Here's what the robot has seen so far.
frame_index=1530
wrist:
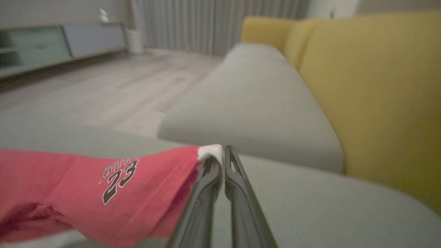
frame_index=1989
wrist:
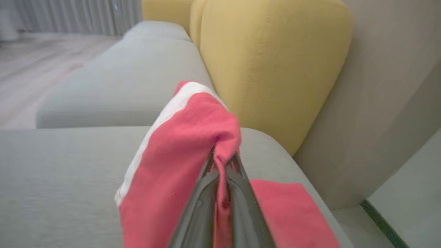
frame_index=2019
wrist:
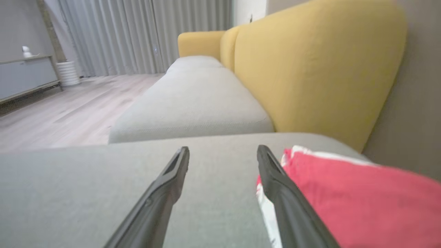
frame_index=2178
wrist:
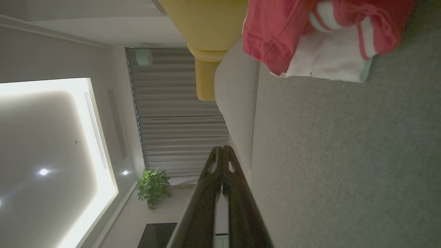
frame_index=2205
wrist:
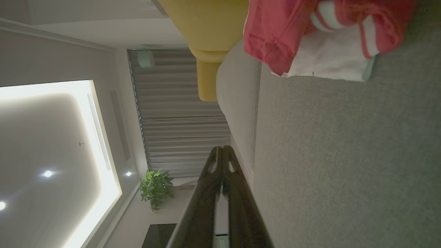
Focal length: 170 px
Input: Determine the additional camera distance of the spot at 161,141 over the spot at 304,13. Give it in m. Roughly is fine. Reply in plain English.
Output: Along the optical axis, the spot at 161,141 lies beyond the spot at 304,13 by 3.9 metres.
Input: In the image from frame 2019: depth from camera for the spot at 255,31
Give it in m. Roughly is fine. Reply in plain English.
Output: The estimated depth of the spot at 255,31 from the camera is 0.8 metres.
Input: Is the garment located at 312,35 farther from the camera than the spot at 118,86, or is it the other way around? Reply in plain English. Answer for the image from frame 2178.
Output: When the garment located at 312,35 and the spot at 118,86 are compared by camera distance, the farther is the spot at 118,86.
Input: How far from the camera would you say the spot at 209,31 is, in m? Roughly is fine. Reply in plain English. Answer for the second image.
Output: Measured from the camera, the spot at 209,31 is 1.0 metres away.
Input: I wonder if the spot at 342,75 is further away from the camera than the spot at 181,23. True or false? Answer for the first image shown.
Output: False
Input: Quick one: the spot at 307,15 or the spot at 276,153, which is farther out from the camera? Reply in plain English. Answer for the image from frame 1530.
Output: Of the spot at 276,153 and the spot at 307,15, the more distant from the viewpoint is the spot at 307,15.
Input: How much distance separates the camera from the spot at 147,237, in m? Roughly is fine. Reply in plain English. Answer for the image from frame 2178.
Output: Measured from the camera, the spot at 147,237 is 2.6 metres away.
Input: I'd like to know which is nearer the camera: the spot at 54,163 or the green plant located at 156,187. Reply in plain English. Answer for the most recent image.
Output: Of the spot at 54,163 and the green plant located at 156,187, the shallower in depth is the spot at 54,163.
